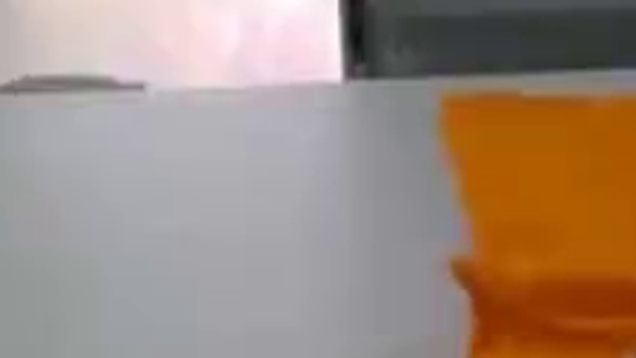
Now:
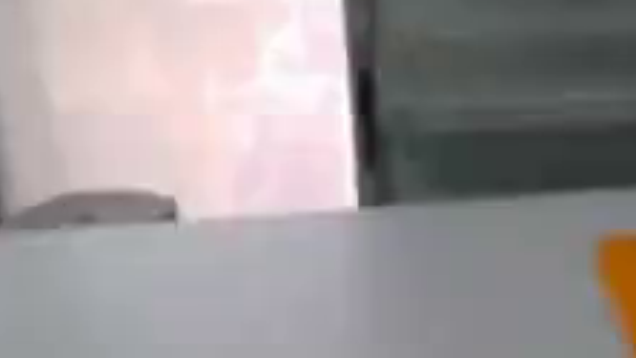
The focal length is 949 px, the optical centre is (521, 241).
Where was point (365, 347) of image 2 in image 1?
[340, 240]
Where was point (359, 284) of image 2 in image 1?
[336, 165]
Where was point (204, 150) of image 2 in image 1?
[180, 34]
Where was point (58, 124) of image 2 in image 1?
[20, 1]
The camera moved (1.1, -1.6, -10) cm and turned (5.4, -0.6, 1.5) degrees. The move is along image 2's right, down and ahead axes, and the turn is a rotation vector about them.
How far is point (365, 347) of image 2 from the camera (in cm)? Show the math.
Same point in image 1: (340, 240)
Lens distortion: small
With the camera's turn undone = (340, 240) rotated by (-5.4, 0.6, -1.5) degrees = (351, 334)
Disparity in x = 351 - 365 = -14 px
Pixels from centre = 351 - 521 = -170 px
Depth = (focal length * move right - pixels from centre * move ahead) / disparity = (949 * 1.1 - (-170) * (-10)) / (-14) = (1043.9 - 1700) / (-14) = -656.1 / (-14) = 46.9 cm
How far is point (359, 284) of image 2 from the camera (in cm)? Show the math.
Same point in image 1: (336, 165)
Lens distortion: small
With the camera's turn undone = (336, 165) rotated by (-5.4, 0.6, -1.5) degrees = (346, 259)
Disparity in y = 259 - 284 = -25 px
Pixels from centre = 259 - 241 = 18 px
Depth = (focal length * move down - pixels from centre * move ahead) / disparity = (949 * (-1.6) - 18 * (-10)) / (-25) = (-1518.4 - (-180)) / (-25) = -1338.4 / (-25) = 53.5 cm
